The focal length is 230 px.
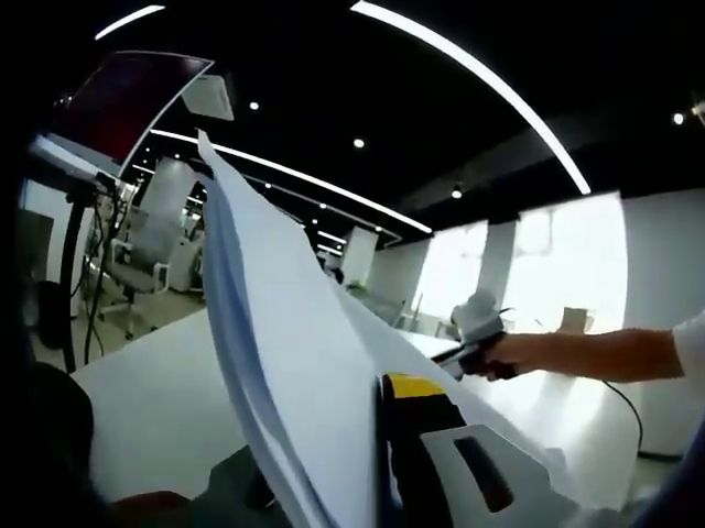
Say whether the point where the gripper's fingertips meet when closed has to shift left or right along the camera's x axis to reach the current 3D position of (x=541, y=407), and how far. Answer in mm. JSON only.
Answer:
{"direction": "right", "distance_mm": 325}

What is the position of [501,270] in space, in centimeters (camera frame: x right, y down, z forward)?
(189.2, 7.6, 306.8)

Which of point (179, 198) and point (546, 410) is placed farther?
point (179, 198)

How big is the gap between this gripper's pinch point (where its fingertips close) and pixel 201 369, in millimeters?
180

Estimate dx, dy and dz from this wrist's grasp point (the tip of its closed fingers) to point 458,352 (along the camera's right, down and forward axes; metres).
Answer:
(0.129, 0.080, 0.188)

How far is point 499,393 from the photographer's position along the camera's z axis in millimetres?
379

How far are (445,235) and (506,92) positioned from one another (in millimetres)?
3692

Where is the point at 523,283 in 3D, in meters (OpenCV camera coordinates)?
(1.995, 0.244, 2.622)

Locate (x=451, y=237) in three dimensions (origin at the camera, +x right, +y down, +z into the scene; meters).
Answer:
(1.585, -0.570, 4.557)

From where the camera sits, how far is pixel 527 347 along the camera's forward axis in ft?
0.871

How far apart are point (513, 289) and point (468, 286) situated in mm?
920

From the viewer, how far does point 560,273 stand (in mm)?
2122

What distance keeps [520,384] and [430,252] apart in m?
4.713

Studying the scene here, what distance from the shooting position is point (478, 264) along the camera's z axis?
355.3cm

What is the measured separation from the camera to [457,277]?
155.31 inches

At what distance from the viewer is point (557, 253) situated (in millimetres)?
2223

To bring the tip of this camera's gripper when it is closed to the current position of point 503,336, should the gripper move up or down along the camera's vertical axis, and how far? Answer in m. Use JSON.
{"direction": "down", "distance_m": 0.056}

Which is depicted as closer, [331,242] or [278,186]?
[278,186]

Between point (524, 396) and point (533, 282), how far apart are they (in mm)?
2721

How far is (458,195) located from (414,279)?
8.440 ft

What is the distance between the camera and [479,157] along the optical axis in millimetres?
2409

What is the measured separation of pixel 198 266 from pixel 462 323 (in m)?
3.646

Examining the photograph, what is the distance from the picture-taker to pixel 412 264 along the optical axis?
5.633 m

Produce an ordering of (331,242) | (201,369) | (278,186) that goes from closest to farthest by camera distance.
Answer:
(201,369)
(278,186)
(331,242)

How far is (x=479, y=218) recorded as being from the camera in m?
3.883

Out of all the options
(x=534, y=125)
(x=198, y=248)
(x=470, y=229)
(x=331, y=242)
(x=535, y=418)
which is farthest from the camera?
(x=331, y=242)

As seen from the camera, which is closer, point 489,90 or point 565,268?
point 489,90
